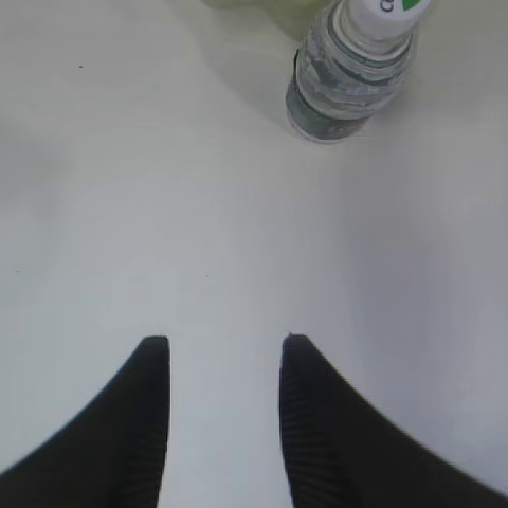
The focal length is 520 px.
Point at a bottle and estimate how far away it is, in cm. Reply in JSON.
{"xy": [354, 60], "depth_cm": 25.0}
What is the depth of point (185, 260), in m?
0.391
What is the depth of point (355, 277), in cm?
38.3
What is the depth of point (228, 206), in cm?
39.0
